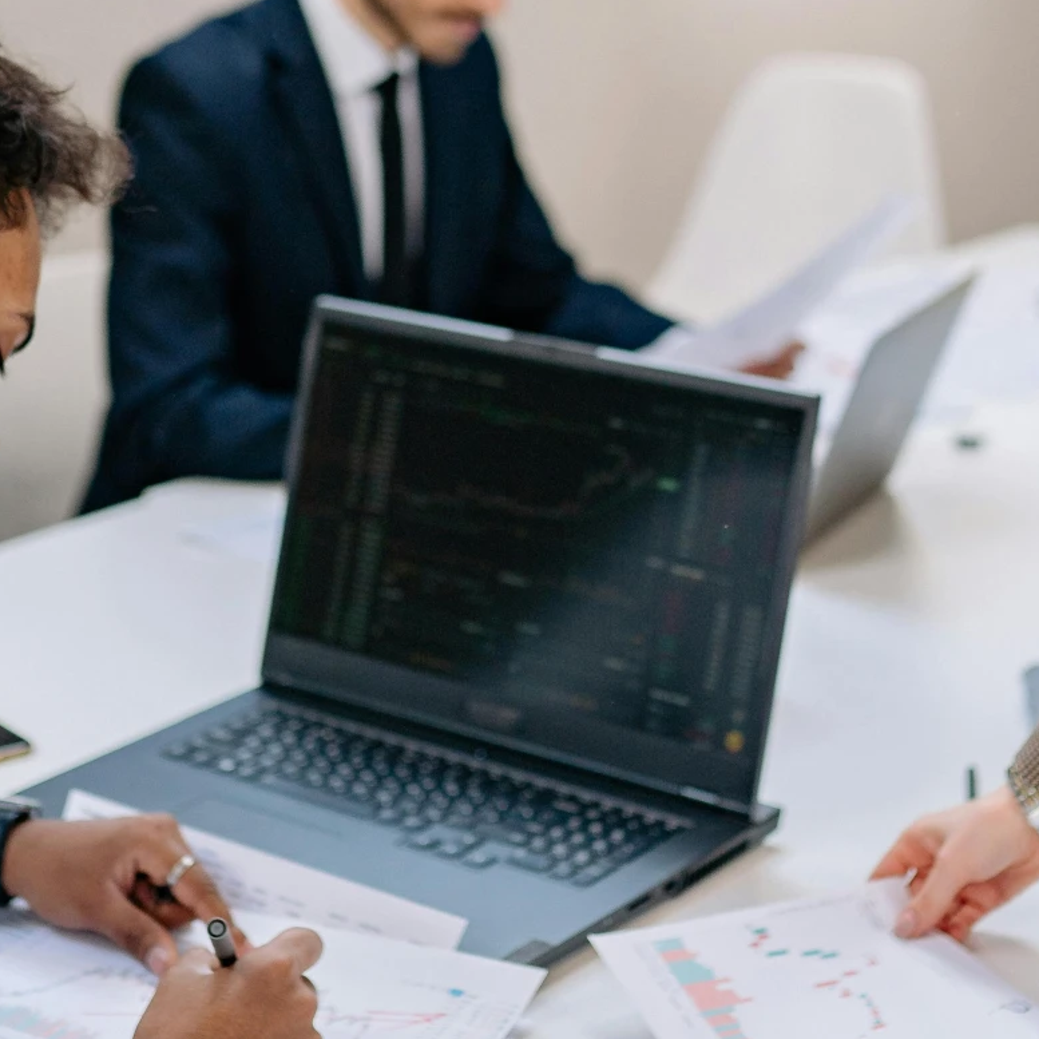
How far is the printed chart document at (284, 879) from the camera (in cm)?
153.1
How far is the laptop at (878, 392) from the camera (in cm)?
230.1
